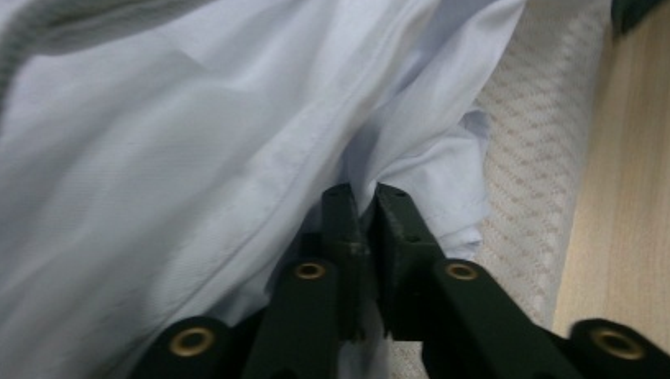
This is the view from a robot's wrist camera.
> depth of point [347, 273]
The depth is 0.073 m.
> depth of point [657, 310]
The depth is 0.108 m.
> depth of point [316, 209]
The depth is 0.096 m.
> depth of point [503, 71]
The depth is 0.138 m.
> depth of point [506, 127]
The depth is 0.130 m.
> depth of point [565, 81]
The depth is 0.137 m.
